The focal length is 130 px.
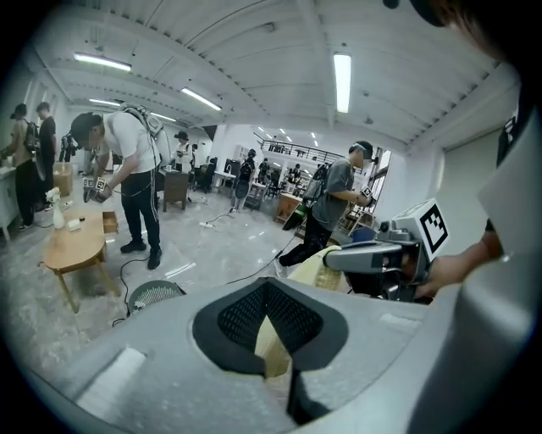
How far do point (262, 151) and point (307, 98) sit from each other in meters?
3.438

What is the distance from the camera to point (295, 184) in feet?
15.499

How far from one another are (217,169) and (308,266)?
4.846 m

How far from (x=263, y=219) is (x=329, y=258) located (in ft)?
9.902

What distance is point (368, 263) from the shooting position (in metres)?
0.134

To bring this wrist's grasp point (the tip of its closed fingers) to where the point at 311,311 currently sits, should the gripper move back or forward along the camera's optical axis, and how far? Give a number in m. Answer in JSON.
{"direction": "back", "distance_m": 0.051}

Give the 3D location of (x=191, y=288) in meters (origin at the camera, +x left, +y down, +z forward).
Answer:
(0.680, 0.652, 0.951)

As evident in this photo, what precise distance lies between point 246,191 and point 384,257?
2987 millimetres

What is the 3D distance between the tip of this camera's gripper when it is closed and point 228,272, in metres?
1.386

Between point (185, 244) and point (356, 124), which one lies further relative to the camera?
point (356, 124)

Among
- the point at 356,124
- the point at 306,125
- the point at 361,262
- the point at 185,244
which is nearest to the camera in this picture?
the point at 361,262

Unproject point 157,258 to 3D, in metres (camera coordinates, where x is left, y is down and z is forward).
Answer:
(1.109, 0.438, 1.017)

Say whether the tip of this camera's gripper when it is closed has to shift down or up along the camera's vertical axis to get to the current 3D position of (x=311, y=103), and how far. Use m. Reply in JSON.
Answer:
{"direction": "up", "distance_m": 2.495}

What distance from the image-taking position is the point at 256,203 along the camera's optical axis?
148.45 inches

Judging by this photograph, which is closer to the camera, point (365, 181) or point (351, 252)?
point (351, 252)

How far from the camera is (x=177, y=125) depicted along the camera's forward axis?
13.425 feet

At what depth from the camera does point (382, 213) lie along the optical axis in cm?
276.6

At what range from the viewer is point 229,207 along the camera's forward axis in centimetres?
331.1

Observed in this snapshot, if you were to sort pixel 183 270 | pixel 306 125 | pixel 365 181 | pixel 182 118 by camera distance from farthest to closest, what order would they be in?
1. pixel 365 181
2. pixel 182 118
3. pixel 306 125
4. pixel 183 270

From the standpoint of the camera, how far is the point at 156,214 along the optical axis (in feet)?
3.182

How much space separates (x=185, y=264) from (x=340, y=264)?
147.4cm

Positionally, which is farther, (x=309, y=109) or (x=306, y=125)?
(x=306, y=125)

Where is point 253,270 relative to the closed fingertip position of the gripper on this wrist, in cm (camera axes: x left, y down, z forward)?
(18.2, 60.4, 133.3)

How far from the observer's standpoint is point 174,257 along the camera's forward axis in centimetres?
119.3

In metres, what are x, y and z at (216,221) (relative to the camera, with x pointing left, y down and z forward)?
(0.986, 0.117, 2.333)

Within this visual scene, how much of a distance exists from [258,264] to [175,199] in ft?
6.388

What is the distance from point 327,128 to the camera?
104.59 inches
